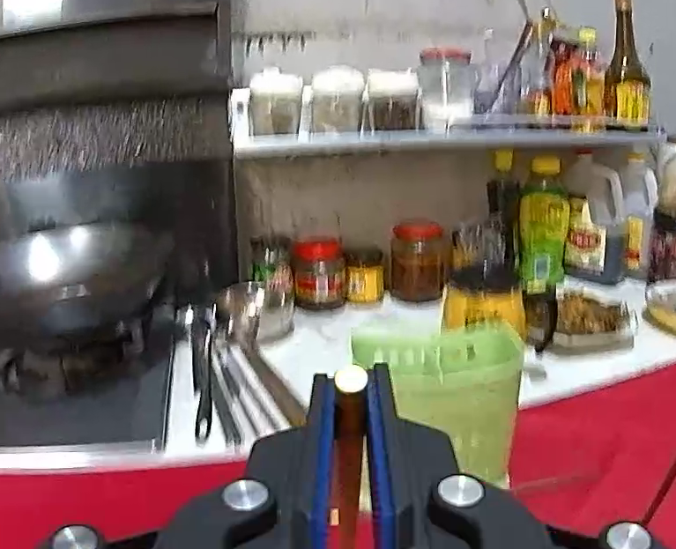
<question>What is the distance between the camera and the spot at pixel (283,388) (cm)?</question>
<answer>approx. 65.1 cm</answer>
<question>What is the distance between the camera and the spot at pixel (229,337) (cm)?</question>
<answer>approx. 77.2 cm</answer>
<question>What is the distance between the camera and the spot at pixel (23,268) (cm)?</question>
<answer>approx. 73.3 cm</answer>
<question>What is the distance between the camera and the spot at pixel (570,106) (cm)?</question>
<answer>approx. 86.9 cm</answer>
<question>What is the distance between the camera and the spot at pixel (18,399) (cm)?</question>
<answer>approx. 58.0 cm</answer>
